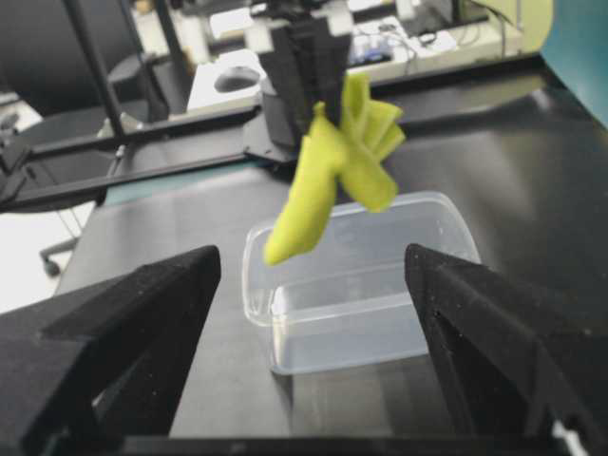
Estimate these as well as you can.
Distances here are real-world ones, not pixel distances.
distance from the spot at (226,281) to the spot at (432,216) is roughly 0.195 meters
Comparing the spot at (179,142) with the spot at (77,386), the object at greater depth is the spot at (179,142).
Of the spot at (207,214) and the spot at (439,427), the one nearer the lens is the spot at (439,427).
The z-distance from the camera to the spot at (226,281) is 0.566 meters.
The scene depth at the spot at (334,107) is 0.363 meters.
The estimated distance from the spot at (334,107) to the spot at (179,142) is 0.497 meters.
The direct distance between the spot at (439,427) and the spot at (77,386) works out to 0.387 meters.
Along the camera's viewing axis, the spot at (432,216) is 0.550 meters out.
